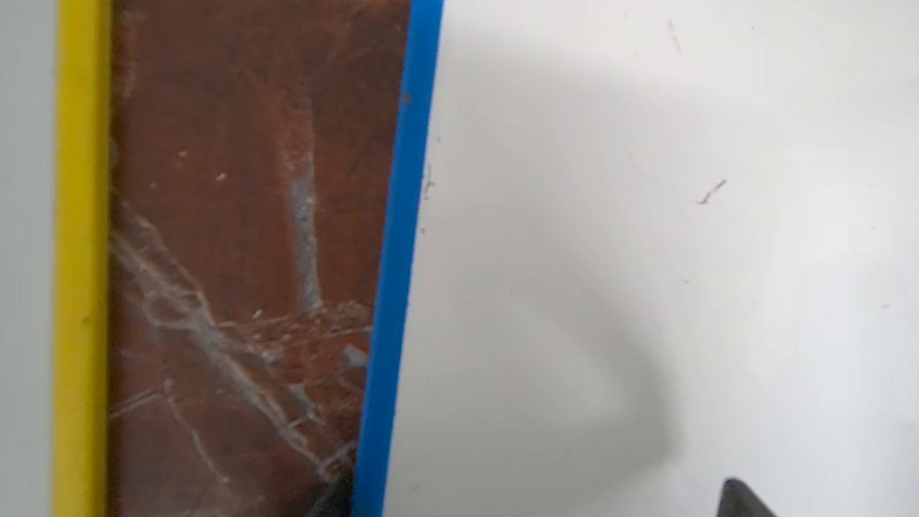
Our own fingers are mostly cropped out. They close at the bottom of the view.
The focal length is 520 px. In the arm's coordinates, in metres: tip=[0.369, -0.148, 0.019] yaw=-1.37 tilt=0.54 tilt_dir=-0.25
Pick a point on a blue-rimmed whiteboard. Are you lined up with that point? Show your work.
Blue-rimmed whiteboard: at (796, 131)
Where the gripper would land: (512, 489)
Offset right in the picture: about 0.061 m
Offset up in the picture: about 0.067 m
Picture right, in the arm's axes = (cos(yaw), sin(yaw)) = (cos(-1.37), sin(-1.37)) = (0.199, -0.980)
Picture up, in the arm's axes = (-sin(yaw), cos(yaw)) = (0.980, 0.199)
Move = offset right * picture right + offset up * picture up = 0.061 * (0.199, -0.980) + 0.067 * (0.980, 0.199) = (0.078, -0.046) m
Target = tip + move = (0.369, -0.148) + (0.078, -0.046) = (0.447, -0.194) m
Distance to move = sqrt(0.078^2 + (-0.046)^2) = 0.091 m
Lined up (within 0.02 m)? 0.091 >= 0.02, so no
